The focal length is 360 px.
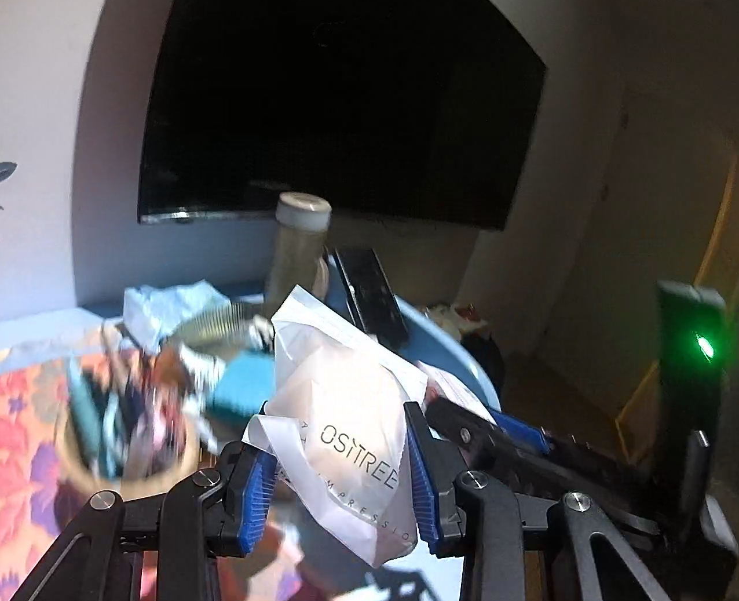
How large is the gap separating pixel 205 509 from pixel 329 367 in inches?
2.22

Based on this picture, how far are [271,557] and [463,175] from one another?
0.77 m

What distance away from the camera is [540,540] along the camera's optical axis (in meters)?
0.06

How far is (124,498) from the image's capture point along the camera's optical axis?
0.410ft

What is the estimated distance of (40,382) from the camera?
0.26 meters

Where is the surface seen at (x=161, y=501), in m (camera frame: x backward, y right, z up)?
(-0.064, -0.049, -0.048)

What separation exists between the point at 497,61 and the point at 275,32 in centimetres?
54.9

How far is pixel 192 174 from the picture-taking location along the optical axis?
0.37m

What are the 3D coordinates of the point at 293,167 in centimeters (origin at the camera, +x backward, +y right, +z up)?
(-46.1, -10.1, 18.4)

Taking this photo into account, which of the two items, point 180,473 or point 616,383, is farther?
point 616,383

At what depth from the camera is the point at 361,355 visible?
4.62 inches

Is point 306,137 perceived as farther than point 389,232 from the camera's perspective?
No

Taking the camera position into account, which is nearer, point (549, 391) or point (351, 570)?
point (351, 570)

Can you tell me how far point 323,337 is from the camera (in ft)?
0.41

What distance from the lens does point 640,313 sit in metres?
1.77

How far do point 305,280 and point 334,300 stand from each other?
13.2 centimetres

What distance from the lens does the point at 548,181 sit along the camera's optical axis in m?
1.35

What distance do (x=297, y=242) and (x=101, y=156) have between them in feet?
0.99

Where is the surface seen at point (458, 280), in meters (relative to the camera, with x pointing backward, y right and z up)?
(-1.193, 0.304, 0.071)

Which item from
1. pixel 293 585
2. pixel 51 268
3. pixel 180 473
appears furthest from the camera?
pixel 51 268

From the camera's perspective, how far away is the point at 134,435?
6.01 inches

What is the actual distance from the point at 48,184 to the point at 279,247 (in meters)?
0.34

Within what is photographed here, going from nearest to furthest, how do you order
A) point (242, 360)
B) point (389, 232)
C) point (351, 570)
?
point (351, 570), point (242, 360), point (389, 232)
